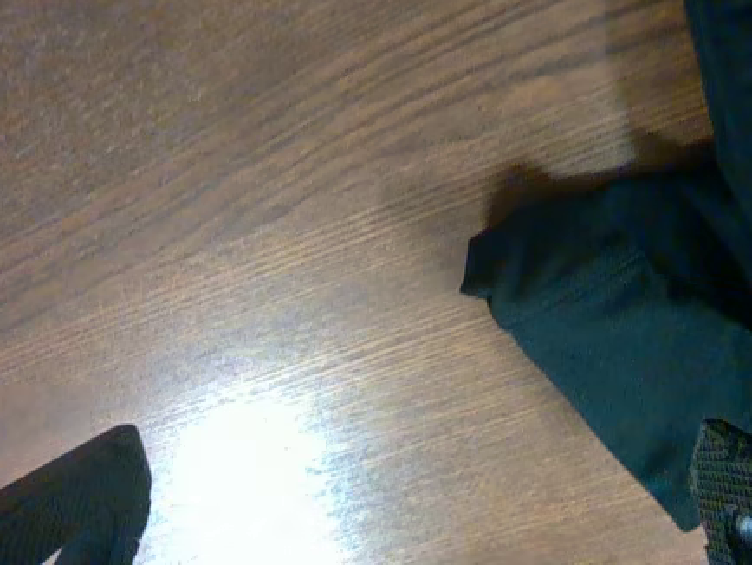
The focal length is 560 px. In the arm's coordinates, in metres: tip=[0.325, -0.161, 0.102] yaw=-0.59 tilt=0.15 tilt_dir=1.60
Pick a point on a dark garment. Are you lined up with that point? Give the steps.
Dark garment: pixel (744, 290)
Going straight down, the gripper lands at: (449, 247)
Error right in the picture ≈ 0.091 m
Error up in the picture ≈ -0.003 m
Picture right, in the arm's axes = (cos(yaw), sin(yaw)) = (cos(-0.59), sin(-0.59)) = (0.831, -0.556)
Picture up, in the arm's axes = (-sin(yaw), cos(yaw)) = (0.556, 0.831)
Move = error right × picture right + error up × picture up = 0.091 × (0.831, -0.556) + (-0.003) × (0.556, 0.831) = (0.074, -0.053) m
Goal = tip + move = (0.325, -0.161) + (0.074, -0.053) = (0.399, -0.214) m
Distance to move = √(0.074² + (-0.053)²) = 0.091 m
Lined up (within 0.02 m)? 0.091 ≥ 0.02, so no
